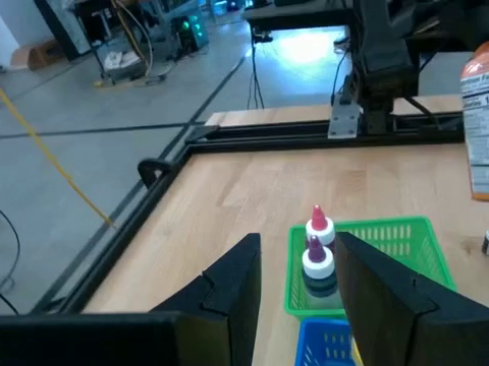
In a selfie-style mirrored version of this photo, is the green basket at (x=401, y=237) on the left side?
yes

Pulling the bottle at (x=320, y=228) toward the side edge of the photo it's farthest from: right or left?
left

